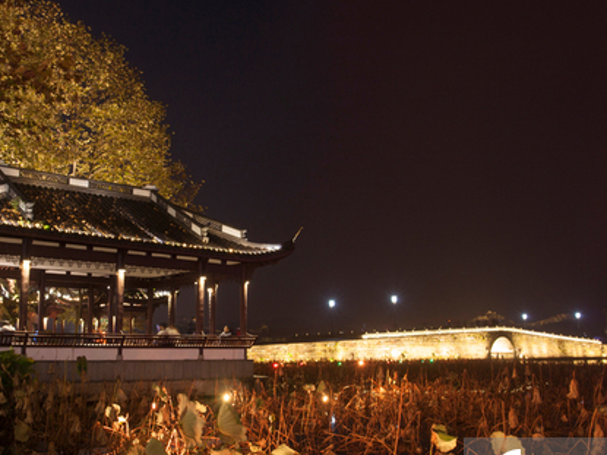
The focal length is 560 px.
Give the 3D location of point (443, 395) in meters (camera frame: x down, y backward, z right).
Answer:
(2.75, -9.23, 2.25)

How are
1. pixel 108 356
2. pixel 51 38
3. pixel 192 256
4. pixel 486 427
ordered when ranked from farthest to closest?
pixel 51 38, pixel 192 256, pixel 108 356, pixel 486 427

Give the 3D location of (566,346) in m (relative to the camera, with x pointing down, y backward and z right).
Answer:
(8.01, -39.09, 17.30)

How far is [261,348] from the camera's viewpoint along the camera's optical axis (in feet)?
101

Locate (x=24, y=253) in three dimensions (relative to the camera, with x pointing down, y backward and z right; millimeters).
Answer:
(618, -12435, -6629)

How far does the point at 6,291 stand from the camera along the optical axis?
62.9ft

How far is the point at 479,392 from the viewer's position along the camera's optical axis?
938 centimetres

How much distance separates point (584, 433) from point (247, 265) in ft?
36.6

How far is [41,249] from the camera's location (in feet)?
42.4

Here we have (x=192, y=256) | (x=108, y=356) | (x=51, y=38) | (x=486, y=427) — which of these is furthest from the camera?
(x=51, y=38)

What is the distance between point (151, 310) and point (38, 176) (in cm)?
658

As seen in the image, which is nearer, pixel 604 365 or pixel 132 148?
pixel 604 365

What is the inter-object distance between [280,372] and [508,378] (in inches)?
229

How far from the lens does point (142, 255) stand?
14.6 metres

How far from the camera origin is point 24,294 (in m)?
12.4

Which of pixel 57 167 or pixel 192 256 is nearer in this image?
pixel 192 256

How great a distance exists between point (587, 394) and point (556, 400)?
0.66 metres

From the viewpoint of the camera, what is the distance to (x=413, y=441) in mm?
6820

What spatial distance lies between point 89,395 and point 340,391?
5.26m

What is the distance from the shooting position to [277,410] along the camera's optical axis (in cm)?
917

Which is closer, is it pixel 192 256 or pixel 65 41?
pixel 192 256

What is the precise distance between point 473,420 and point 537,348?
3287cm

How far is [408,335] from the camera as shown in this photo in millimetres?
35439
